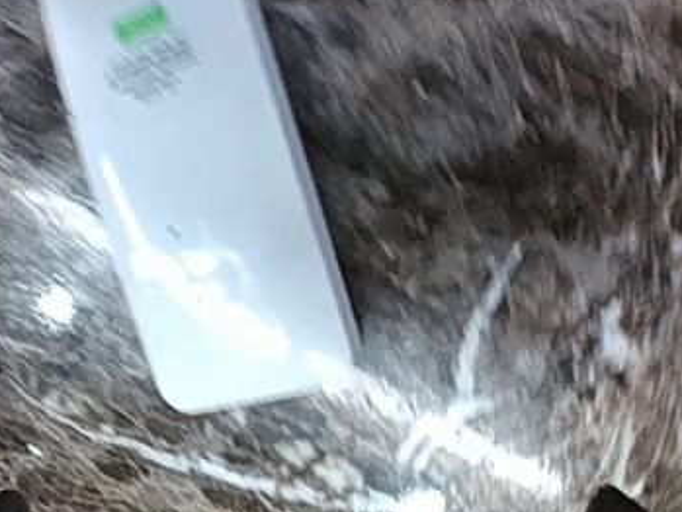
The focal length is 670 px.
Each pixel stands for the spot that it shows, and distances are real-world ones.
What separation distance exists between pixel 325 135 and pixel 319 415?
0.077 m

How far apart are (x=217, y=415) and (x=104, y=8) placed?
11.7 cm

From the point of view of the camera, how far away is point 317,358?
16.4 cm

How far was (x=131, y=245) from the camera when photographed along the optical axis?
0.165 m

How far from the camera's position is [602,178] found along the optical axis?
160mm

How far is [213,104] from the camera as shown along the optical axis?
0.507 feet

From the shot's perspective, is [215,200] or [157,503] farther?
[157,503]

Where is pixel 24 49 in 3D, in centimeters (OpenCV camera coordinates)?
(-9.5, -6.1, 17.9)

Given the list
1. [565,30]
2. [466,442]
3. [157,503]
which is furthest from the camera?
[157,503]

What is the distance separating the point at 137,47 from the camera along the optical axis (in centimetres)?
15.4

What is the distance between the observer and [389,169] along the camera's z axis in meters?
0.168

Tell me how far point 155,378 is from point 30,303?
55mm

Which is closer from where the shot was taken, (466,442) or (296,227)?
(296,227)

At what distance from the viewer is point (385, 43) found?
0.162 meters

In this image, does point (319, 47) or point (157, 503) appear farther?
point (157, 503)

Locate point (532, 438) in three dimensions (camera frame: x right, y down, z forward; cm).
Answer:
(5.3, 5.1, 17.6)

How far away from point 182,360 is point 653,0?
15.2 cm

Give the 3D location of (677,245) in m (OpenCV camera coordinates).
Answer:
(0.087, -0.001, 0.160)

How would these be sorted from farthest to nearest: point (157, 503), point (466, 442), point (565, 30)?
point (157, 503)
point (466, 442)
point (565, 30)

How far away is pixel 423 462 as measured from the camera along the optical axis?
0.182m

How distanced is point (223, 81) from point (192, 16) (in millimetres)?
18

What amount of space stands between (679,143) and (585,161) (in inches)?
1.02

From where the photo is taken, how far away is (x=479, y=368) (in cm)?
17.4
